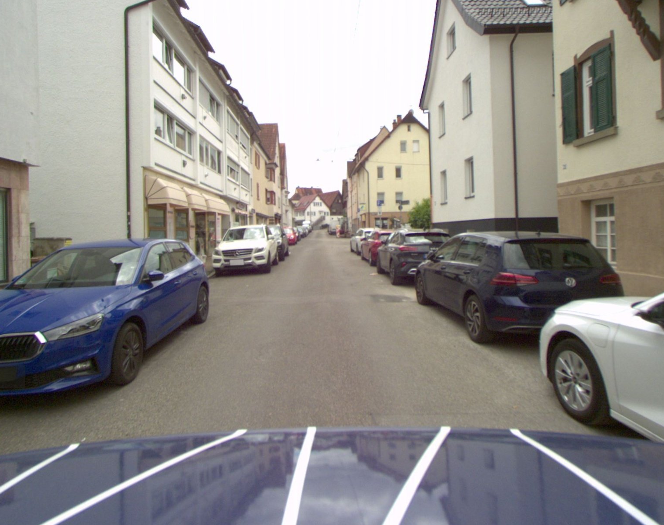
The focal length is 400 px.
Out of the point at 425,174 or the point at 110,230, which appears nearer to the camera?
the point at 110,230

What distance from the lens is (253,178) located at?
33329 millimetres

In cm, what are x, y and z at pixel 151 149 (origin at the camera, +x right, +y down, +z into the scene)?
(-583, -363, 1211)

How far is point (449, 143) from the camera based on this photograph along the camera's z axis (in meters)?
16.6

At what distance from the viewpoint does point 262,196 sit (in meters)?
38.3

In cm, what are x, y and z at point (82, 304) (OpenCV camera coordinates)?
(-266, 43, 411)

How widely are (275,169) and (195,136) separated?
3413cm

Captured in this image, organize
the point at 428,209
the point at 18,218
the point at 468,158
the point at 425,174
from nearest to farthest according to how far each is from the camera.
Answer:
the point at 18,218 → the point at 468,158 → the point at 428,209 → the point at 425,174

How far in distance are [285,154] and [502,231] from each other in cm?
5620

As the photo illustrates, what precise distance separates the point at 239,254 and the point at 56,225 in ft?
19.4

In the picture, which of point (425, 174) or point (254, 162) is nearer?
point (254, 162)

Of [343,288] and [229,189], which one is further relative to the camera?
[229,189]

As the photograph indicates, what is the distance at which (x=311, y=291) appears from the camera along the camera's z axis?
10287 millimetres

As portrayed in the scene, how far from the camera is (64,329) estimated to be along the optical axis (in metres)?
3.54

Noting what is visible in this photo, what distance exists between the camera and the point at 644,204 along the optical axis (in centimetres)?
713

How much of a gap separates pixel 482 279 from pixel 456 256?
3.82 feet

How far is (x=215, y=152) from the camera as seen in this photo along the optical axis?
20883mm

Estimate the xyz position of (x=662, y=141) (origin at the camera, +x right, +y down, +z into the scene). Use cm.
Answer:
(539, -201, 665)

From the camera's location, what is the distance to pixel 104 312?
152 inches

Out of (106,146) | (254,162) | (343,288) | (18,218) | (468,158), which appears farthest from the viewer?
(254,162)

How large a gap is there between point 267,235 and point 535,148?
9410 mm

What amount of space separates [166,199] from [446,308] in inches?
382

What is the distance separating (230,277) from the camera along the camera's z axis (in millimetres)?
13969
